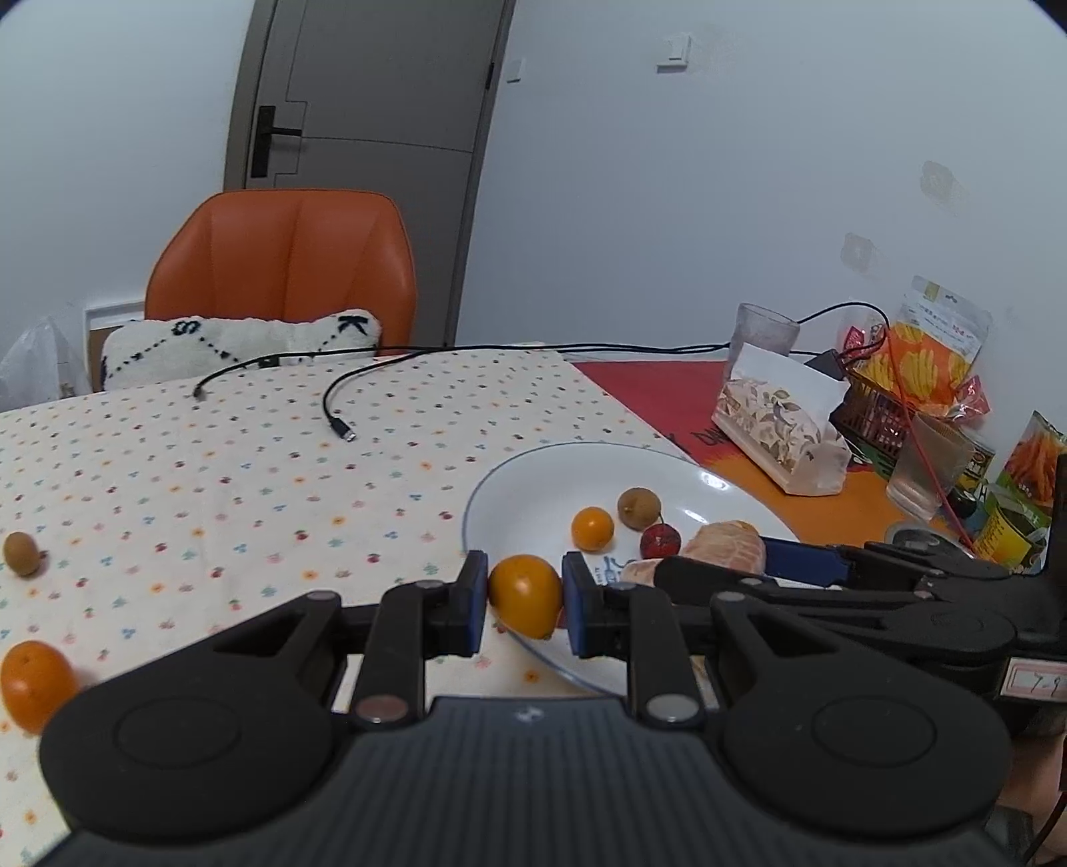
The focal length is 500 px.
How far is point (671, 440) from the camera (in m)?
0.461
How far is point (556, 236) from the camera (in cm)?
130.8
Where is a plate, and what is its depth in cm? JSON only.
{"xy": [520, 510], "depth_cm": 28.5}
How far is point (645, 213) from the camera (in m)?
1.029
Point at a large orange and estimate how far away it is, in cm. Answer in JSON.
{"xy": [524, 585], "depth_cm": 13.1}
